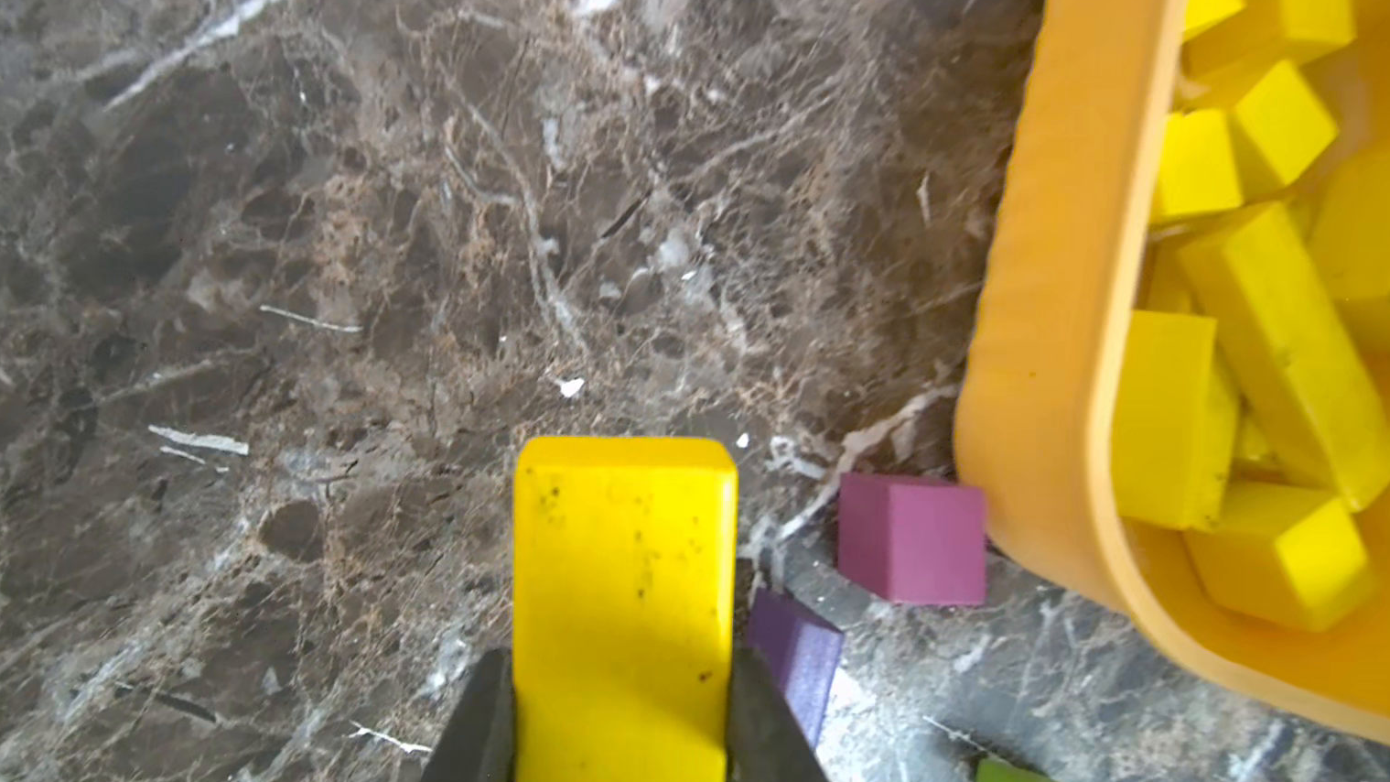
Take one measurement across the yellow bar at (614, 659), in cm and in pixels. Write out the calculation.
Actual span ≈ 2.9 cm
Endpoints: (514, 659), (730, 661)
Span in pixels = √((730 − 514)² + (661 − 659)²) = 216 px
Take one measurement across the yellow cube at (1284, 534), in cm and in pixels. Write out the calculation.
Actual span ≈ 4.0 cm
Endpoints: (1270, 620), (1292, 487)
Span in pixels = √((1292 − 1270)² + (620 − 487)²) = 135 px
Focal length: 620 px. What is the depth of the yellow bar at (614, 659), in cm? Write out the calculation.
Distance = focal length × actual span / span in pixels = 620 × 2.9 / 216 = 8.3 cm
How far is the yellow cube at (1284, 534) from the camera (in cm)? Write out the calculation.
Distance = focal length × actual span / span in pixels = 620 × 4.0 / 135 = 18.4 cm
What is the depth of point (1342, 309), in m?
0.198
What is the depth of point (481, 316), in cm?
18.5
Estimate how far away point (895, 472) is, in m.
0.202
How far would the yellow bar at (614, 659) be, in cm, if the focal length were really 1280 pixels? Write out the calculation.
Distance = focal length × actual span / span in pixels = 1280 × 2.9 / 216 = 17.2 cm
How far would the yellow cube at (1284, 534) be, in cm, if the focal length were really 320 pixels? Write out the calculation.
Distance = focal length × actual span / span in pixels = 320 × 4.0 / 135 = 9.5 cm
